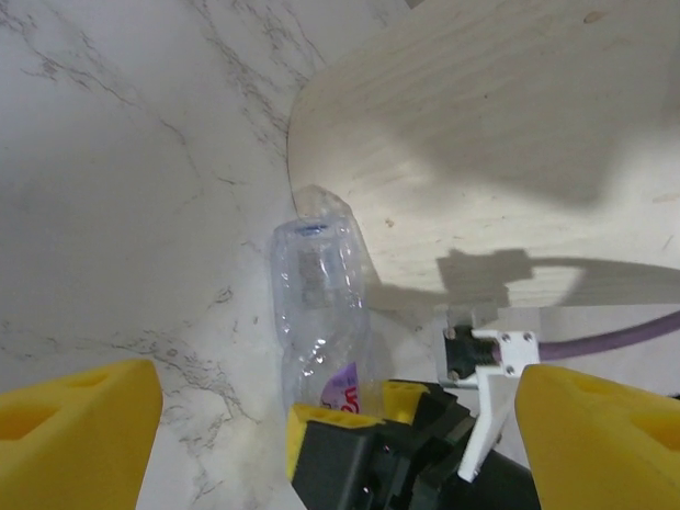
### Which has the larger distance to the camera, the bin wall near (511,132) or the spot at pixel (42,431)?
From the camera's viewpoint, the farther of the bin wall near (511,132) and the spot at pixel (42,431) is the bin wall near (511,132).

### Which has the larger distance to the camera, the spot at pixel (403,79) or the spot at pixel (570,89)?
From the camera's viewpoint, the farther of the spot at pixel (403,79) and the spot at pixel (570,89) is the spot at pixel (403,79).

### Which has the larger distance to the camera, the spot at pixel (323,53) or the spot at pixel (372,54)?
From the camera's viewpoint, the farther of the spot at pixel (323,53) and the spot at pixel (372,54) is the spot at pixel (323,53).

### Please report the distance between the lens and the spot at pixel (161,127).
The distance between the lens and the spot at pixel (161,127) is 234 millimeters.

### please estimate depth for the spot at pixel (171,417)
The estimated depth of the spot at pixel (171,417) from the camera is 214 millimeters.

